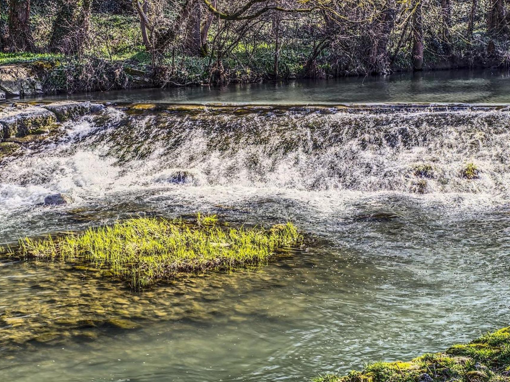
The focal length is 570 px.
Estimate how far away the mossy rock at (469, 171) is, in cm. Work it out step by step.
Edge pixels: (460, 171), (478, 171)
Actual size ≈ 30.5 cm
Size in the image = 478 - 460 = 18 px
Depth = focal length × actual size / size in the image = 570 × 30.5 / 18 = 965.8 cm
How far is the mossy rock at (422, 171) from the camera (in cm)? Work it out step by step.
Edge pixels: (414, 171), (433, 171)
Actual size ≈ 32.0 cm
Size in the image = 433 - 414 = 19 px
Depth = focal length × actual size / size in the image = 570 × 32.0 / 19 = 960.0 cm
